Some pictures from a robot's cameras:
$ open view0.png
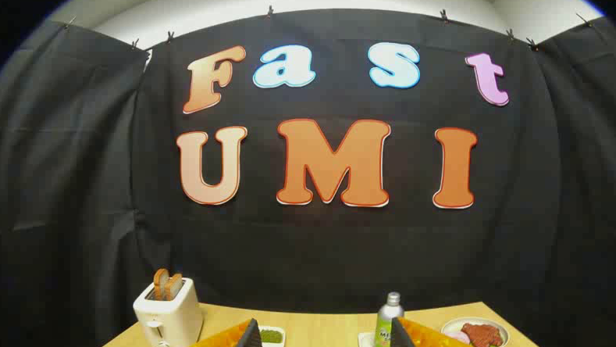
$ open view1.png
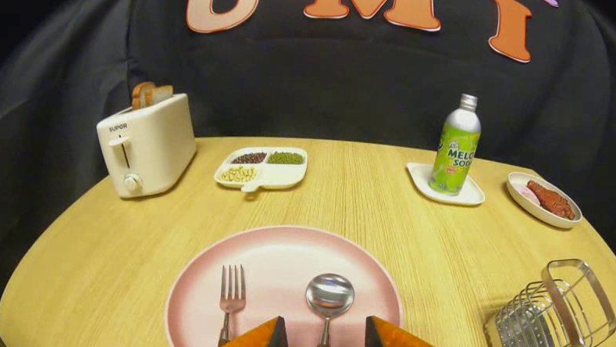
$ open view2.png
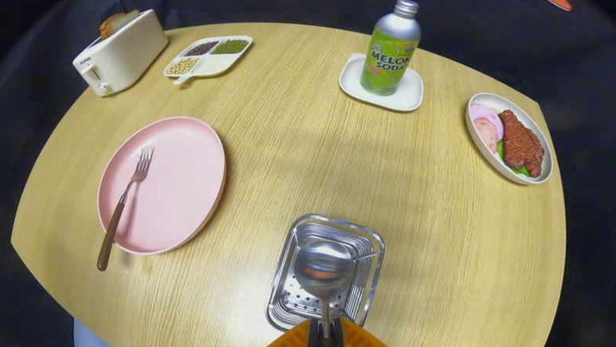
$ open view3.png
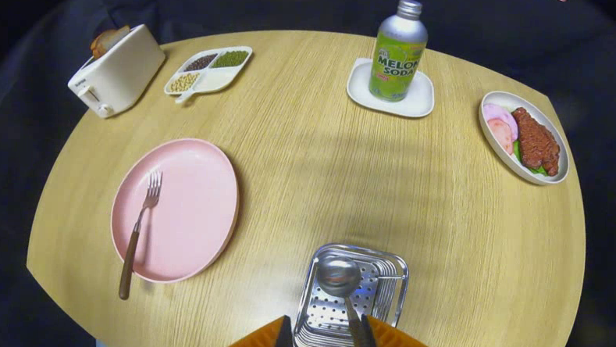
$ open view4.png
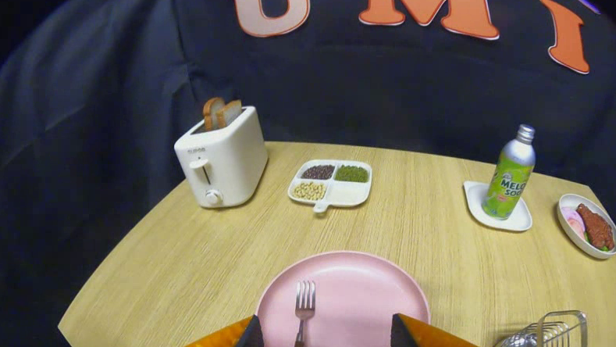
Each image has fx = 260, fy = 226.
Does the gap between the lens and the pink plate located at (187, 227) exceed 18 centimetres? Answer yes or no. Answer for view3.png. yes
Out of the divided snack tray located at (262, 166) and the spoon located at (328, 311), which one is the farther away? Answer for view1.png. Farther: the divided snack tray
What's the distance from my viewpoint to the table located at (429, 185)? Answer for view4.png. Maybe 48.7 centimetres.
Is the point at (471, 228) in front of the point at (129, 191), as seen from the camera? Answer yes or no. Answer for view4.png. yes
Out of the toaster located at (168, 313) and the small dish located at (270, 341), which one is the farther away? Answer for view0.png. The small dish is farther.
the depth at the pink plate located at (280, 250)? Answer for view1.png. About 26.7 centimetres.
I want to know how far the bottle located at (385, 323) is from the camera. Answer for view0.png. Looks like 42.2 centimetres.
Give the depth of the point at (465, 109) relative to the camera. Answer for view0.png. The point at (465, 109) sits about 73.7 centimetres away.
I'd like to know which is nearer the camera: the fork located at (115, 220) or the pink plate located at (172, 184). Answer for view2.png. The fork.
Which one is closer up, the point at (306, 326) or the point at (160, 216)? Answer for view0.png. The point at (306, 326) is nearer the lens.
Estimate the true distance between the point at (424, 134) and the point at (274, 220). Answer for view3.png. That's roughly 24.8 centimetres.
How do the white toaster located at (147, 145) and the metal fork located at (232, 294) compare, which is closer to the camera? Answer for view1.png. The closer one is the metal fork.
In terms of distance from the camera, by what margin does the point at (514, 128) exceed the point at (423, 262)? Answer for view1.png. Something like 32.7 centimetres.
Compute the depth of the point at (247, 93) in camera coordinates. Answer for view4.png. That's 81.1 centimetres.
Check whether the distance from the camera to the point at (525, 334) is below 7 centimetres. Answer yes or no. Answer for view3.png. no
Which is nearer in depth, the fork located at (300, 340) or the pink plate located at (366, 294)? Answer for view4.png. The nearer one is the fork.
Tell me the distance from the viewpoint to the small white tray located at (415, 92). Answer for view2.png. 38.8 centimetres from the camera.
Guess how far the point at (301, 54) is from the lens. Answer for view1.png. The point at (301, 54) sits about 61.1 centimetres away.
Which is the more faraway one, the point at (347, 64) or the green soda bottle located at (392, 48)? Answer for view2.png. The point at (347, 64), I'd say.
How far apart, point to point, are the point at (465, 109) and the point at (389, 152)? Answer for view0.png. ~34.3 centimetres
